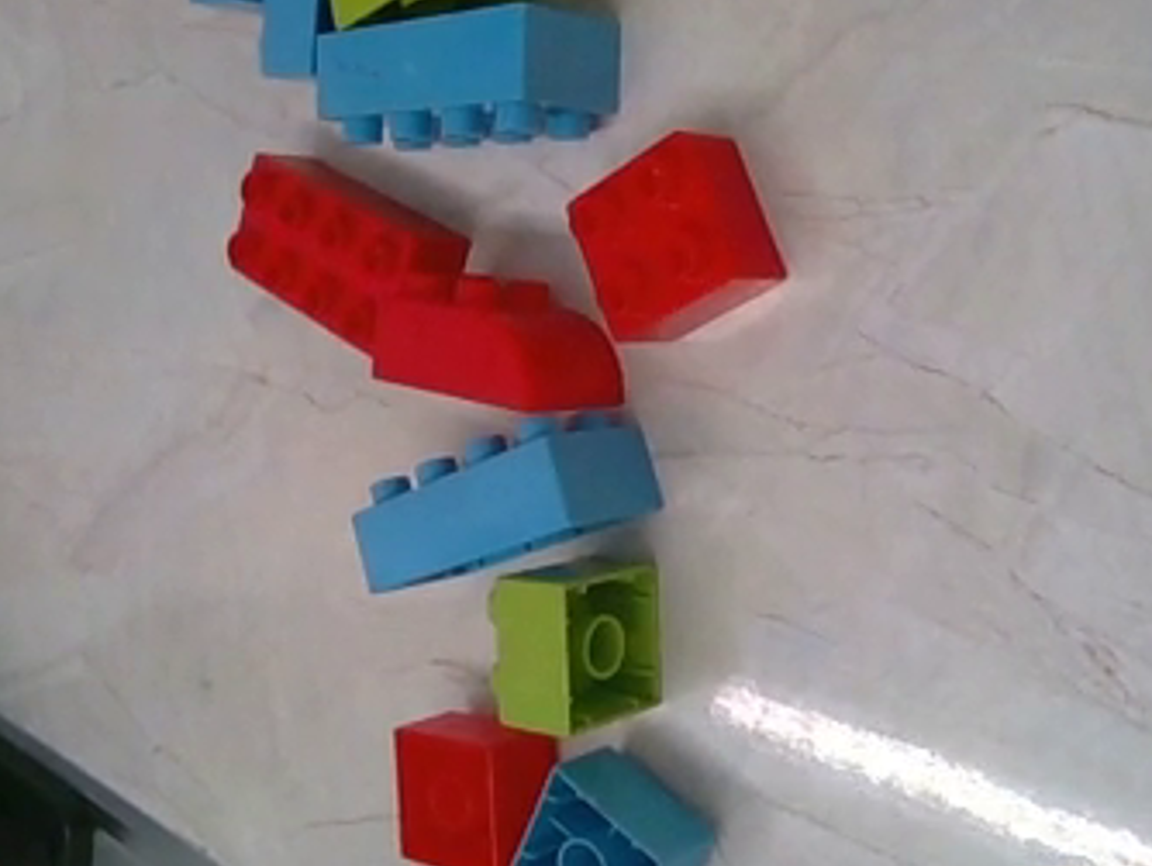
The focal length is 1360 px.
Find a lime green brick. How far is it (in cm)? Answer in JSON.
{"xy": [577, 622], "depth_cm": 27.8}
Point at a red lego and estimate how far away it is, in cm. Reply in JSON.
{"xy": [670, 232], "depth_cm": 26.0}
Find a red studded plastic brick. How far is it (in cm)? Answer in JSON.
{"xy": [325, 239], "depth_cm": 32.6}
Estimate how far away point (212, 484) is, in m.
0.40
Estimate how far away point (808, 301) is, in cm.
26.3
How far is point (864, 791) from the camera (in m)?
0.26
